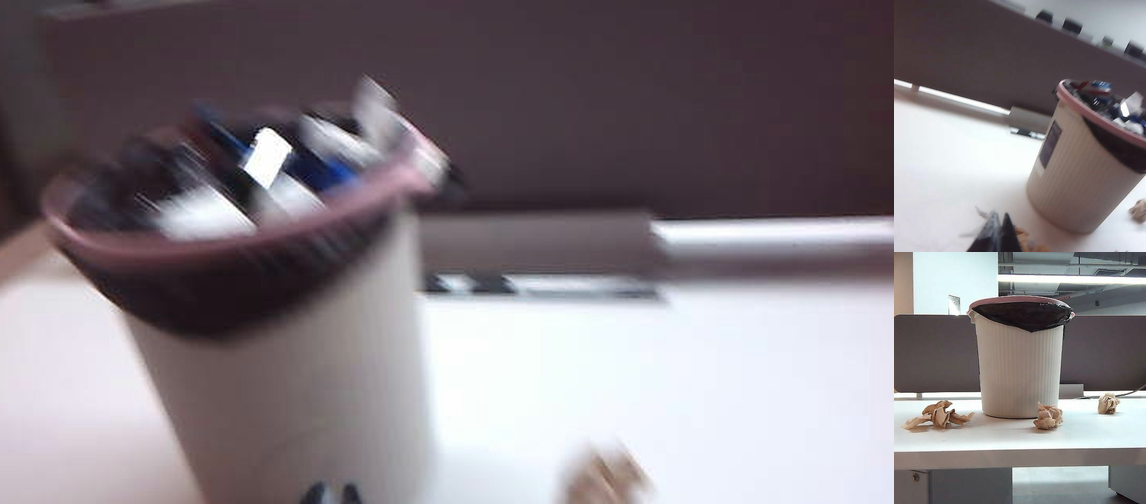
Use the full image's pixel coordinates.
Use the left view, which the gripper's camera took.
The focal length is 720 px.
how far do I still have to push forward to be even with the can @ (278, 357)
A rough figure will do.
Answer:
approximately 25 cm
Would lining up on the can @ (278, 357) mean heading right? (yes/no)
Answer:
no
